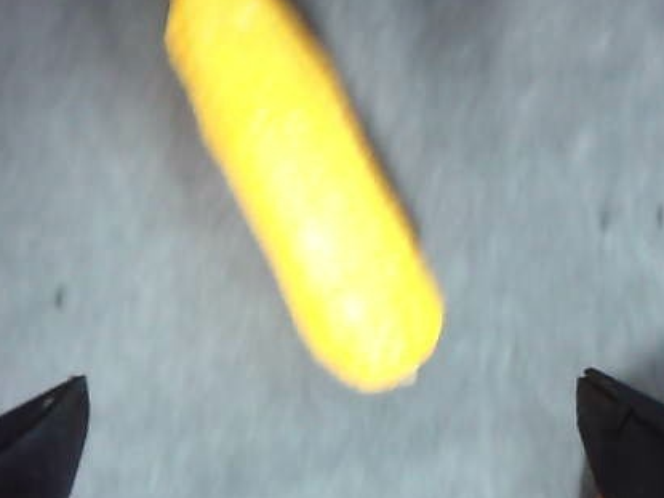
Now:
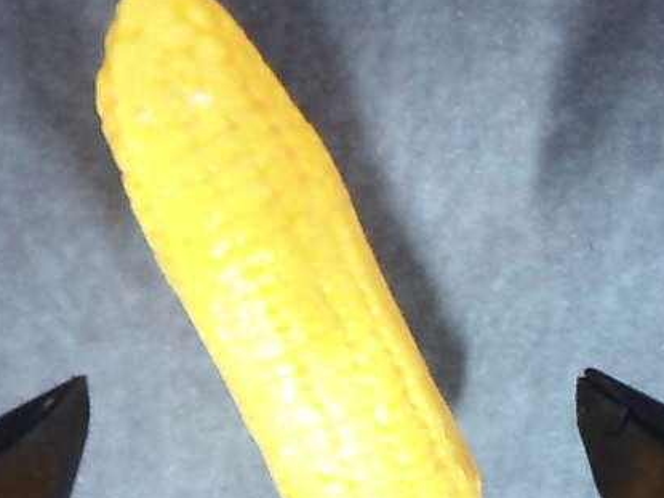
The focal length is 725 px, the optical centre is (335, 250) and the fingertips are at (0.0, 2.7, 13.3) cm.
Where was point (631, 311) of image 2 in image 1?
[528, 196]
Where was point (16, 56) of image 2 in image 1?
[96, 14]
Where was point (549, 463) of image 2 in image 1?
[484, 317]
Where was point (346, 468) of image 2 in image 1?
[353, 282]
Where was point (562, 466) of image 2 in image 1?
[494, 321]
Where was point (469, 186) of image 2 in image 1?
[409, 101]
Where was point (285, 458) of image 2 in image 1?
[307, 284]
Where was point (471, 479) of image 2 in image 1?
[434, 296]
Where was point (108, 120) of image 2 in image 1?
[178, 42]
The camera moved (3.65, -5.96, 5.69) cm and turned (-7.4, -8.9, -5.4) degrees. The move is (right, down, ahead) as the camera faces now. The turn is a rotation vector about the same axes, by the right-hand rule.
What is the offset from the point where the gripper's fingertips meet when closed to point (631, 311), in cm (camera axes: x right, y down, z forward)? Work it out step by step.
Same point in image 1: (528, 196)
Lens distortion: small
Corrected for the turn = (528, 196) rotated by (7.4, 8.9, 5.4) degrees = (669, 120)
Disparity in y = 120 - 311 = -191 px
Pixels from centre = 120 - 250 = -130 px
Depth = (focal length · move down - pixels from centre · move ahead) / disparity = (725 · (-5.96) - (-130) · 5.69) / (-191) = (-4321 - (-739.7)) / (-191) = -3581.3 / (-191) = 18.8 cm
Right of the camera = (x - centre x) · depth / focal length = (631 - 335) · 18.8 / 725 = 7.7 cm
Down from the camera = (y - centre y) · depth / focal length = (311 - 250) · 18.8 / 725 = 1.6 cm
Offset = (right, down, depth) - fingertips = (7.7, 1.6, 18.8) - (0.0, 2.7, 13.3) = (7.7, -1.1, 5.5) cm
Between the fingers? no
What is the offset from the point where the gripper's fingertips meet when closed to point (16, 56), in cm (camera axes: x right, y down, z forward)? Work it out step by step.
Same point in image 1: (96, 14)
Lens distortion: small
Corrected for the turn = (96, 14) rotated by (7.4, 8.9, 5.4) degrees = (234, -101)
Disparity in x = 234 - 16 = 218 px
Pixels from centre = 234 - 335 = -101 px
Depth = (focal length · move right - pixels from centre · move ahead) / disparity = (725 · 3.65 - (-101) · 5.69) / 218 = (2646.25 - (-574.69)) / 218 = 3220.94 / 218 = 14.8 cm
Right of the camera = (x - centre x) · depth / focal length = (16 - 335) · 14.8 / 725 = -6.5 cm
Down from the camera = (y - centre y) · depth / focal length = (56 - 250) · 14.8 / 725 = -4.0 cm
Offset = (right, down, depth) - fingertips = (-6.5, -4.0, 14.8) - (0.0, 2.7, 13.3) = (-6.5, -6.7, 1.5) cm
Between the fingers? no
